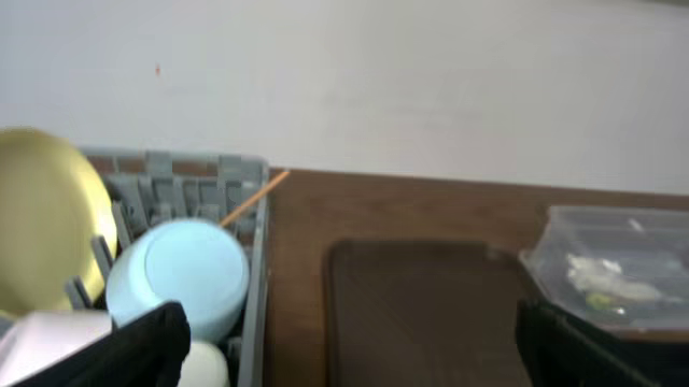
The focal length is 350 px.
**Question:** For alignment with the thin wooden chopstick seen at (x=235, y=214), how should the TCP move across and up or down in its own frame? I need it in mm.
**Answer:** Left: 132 millimeters, down: 129 millimeters.

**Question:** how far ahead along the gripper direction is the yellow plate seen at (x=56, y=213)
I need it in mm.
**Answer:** Roughly 245 millimeters.

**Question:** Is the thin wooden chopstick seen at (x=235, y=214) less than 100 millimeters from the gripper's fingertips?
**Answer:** No.

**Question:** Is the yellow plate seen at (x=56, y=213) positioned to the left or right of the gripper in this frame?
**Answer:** Left.

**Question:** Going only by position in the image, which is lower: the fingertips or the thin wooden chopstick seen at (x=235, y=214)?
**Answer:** The fingertips.

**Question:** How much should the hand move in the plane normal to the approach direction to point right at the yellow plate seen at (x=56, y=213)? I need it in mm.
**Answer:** Left: 305 millimeters, down: 105 millimeters.

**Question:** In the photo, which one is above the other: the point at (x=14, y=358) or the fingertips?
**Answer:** The fingertips.

